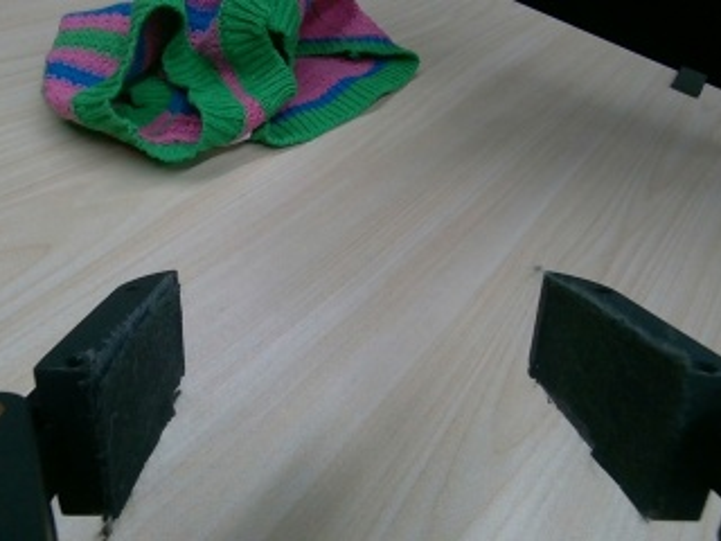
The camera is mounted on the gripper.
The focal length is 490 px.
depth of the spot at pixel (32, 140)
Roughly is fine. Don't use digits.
two hundred eleven millimetres
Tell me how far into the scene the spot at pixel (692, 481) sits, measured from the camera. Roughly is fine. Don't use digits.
seventy-three millimetres
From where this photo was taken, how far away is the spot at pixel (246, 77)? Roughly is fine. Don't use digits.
two hundred thirty-five millimetres
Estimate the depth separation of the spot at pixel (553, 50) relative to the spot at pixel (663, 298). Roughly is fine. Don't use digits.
one hundred sixty-four millimetres
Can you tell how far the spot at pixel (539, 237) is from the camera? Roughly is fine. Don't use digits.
two hundred forty-two millimetres
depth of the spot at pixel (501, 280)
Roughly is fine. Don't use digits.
two hundred eighteen millimetres
